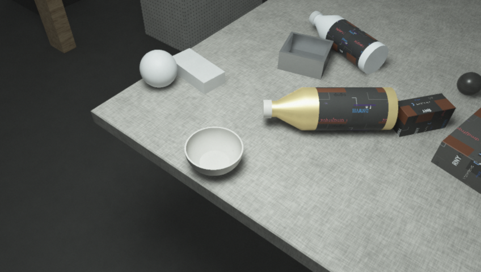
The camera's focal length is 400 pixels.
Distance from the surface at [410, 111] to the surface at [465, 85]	16 centimeters
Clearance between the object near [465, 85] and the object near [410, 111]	8 centimeters
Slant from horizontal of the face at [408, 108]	0 deg
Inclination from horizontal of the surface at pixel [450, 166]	90 deg
